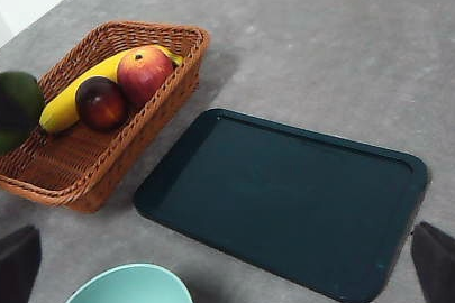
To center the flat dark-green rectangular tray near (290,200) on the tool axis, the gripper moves 62 millimeters right and 179 millimeters down.
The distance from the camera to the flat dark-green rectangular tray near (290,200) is 489 millimeters.
